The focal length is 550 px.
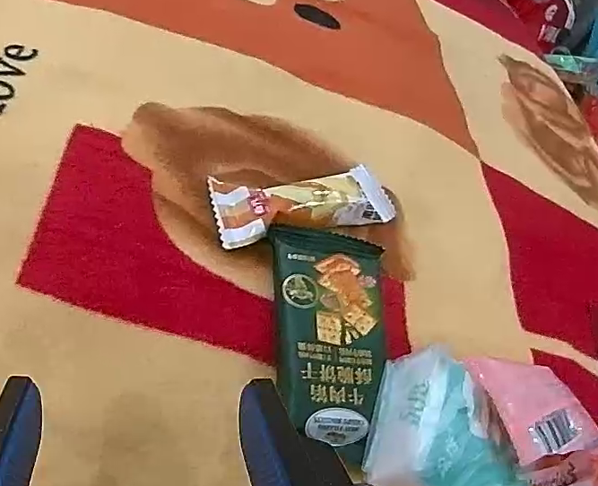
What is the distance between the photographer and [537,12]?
1.933m

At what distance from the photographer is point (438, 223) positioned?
291 millimetres

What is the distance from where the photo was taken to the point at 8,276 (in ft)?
0.558

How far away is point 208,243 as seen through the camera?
0.217 metres

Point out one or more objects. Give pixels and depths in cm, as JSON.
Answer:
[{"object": "yellow-white snack wrapper", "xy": [303, 208], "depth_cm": 23.0}, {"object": "pink wrapper", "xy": [550, 420], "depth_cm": 18.6}, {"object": "teal tissue pack", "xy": [442, 440], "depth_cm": 17.2}, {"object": "green cracker pack", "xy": [328, 332], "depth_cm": 20.6}]

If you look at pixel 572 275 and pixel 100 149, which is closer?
pixel 100 149

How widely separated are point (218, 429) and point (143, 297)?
0.178ft

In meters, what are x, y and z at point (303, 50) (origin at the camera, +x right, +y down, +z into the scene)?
(0.007, -0.120, 0.335)

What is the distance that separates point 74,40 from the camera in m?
0.255

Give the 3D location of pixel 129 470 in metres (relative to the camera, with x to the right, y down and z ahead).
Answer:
(-0.049, 0.070, 0.154)

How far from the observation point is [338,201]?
0.243 metres

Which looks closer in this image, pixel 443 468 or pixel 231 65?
pixel 443 468

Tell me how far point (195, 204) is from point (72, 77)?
0.090 m

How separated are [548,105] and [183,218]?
421 millimetres

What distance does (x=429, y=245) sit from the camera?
277 mm

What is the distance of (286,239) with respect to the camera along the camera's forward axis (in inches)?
8.80

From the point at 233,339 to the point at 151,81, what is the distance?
13.9 centimetres

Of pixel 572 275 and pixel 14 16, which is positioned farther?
pixel 572 275
